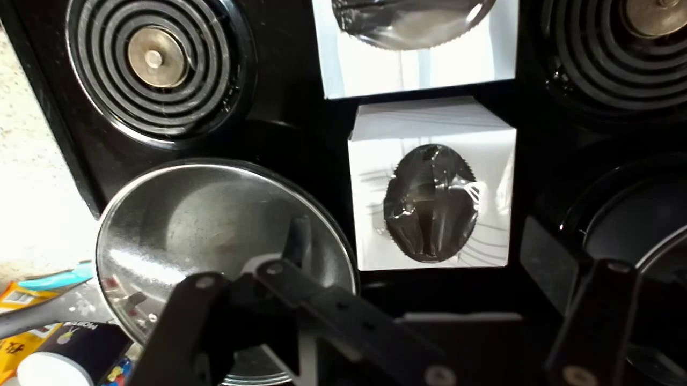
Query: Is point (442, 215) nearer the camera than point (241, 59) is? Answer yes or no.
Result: Yes.
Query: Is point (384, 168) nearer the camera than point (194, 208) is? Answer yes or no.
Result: Yes.
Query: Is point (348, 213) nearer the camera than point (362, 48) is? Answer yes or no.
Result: No.
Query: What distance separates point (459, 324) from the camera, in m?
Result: Roughly 0.095 meters.
